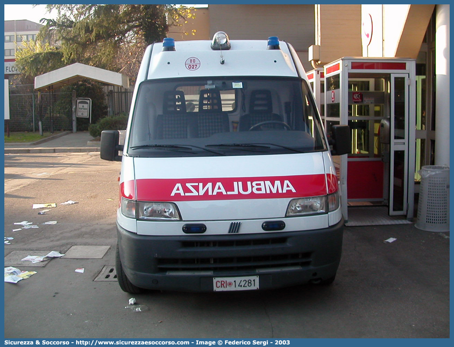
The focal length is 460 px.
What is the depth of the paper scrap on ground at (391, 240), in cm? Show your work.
Edge pixels: (383, 241), (396, 239)
True size ≈ 18.8 cm
Apparent size = √((396 - 383)² + (241 - 239)²) = 13 px
Depth = focal length · true size / apparent size = 460 · 18.8 / 13 = 665.2 cm
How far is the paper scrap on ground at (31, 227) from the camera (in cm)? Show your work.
Edge pixels: (23, 227), (38, 227)
True size ≈ 25.6 cm
Apparent size = 38 - 23 = 15 px
Depth = focal length · true size / apparent size = 460 · 25.6 / 15 = 785.1 cm
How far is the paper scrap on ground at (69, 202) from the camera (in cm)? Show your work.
Edge pixels: (60, 204), (77, 202)
True size ≈ 35.0 cm
Apparent size = √((77 - 60)² + (204 - 202)²) = 17 px
Depth = focal length · true size / apparent size = 460 · 35.0 / 17 = 947.1 cm
